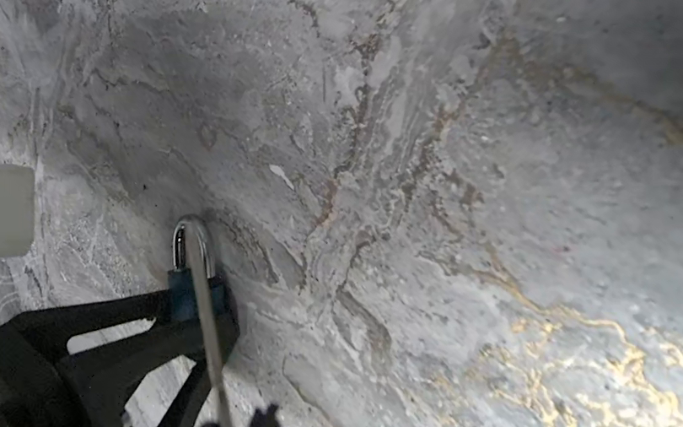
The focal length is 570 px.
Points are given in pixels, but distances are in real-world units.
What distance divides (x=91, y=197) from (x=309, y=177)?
20.2 cm

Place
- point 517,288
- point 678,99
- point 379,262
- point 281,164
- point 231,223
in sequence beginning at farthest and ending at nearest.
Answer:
point 231,223, point 281,164, point 379,262, point 517,288, point 678,99

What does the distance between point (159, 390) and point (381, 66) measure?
22.8 centimetres

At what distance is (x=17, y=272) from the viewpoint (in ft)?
1.579

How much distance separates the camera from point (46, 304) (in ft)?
1.434

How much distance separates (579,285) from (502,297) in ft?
0.070

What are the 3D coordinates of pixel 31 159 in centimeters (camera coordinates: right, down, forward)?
(-24.9, -4.0, 41.5)

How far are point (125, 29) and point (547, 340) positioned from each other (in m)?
0.243

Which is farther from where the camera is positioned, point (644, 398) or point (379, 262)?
point (379, 262)

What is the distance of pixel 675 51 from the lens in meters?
0.132

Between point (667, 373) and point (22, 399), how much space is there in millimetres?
188

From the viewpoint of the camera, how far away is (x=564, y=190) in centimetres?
15.4

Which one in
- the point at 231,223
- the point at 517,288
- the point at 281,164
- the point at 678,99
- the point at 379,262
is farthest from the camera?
the point at 231,223

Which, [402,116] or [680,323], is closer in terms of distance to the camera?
[680,323]

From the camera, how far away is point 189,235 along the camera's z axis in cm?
26.2

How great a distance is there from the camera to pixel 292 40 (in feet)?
0.671

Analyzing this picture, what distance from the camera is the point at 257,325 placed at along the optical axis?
0.251 metres

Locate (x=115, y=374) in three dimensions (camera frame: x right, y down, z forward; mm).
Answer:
(-83, 54, 202)

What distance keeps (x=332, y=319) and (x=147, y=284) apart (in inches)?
5.59

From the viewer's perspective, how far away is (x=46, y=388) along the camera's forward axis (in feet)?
0.637

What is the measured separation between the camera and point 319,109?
0.202 m

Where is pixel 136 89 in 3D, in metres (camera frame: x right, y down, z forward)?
(-0.113, -0.063, 0.288)

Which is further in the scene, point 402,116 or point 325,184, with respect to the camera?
point 325,184
